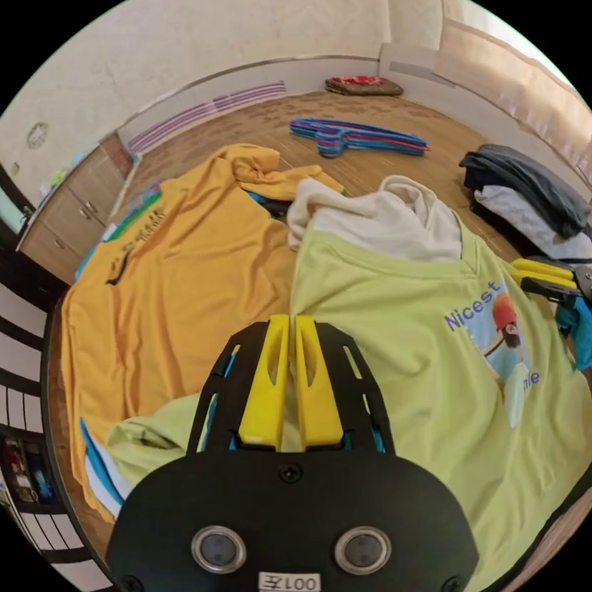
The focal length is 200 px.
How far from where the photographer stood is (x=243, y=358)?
8.7cm

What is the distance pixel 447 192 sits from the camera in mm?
414

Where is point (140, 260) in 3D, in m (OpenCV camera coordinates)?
(-0.316, -0.081, 0.339)

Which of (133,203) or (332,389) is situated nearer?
(332,389)

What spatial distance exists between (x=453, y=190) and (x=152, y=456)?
804 mm

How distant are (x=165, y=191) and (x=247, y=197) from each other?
314mm

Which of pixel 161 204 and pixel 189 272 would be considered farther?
pixel 161 204

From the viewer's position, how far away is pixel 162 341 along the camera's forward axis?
0.239m

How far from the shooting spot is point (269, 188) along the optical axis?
38.5 centimetres

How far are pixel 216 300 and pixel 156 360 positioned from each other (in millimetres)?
120

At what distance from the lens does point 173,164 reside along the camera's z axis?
81.6 centimetres

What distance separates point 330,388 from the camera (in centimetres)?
7.4

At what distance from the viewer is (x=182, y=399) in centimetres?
19.0

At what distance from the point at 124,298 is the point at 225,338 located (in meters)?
0.266

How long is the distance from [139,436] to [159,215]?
0.379 m

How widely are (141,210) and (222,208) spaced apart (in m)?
0.364

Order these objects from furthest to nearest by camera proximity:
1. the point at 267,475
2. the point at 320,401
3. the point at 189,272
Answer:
the point at 189,272 → the point at 320,401 → the point at 267,475

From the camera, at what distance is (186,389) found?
22.1cm

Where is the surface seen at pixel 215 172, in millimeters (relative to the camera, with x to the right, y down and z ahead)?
(-151, -236, 329)

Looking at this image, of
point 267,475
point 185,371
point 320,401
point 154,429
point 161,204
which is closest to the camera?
point 267,475

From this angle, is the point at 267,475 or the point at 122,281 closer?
the point at 267,475

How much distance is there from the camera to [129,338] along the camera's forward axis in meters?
0.286

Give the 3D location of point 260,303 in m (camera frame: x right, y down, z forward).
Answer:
(-0.044, 0.009, 0.247)
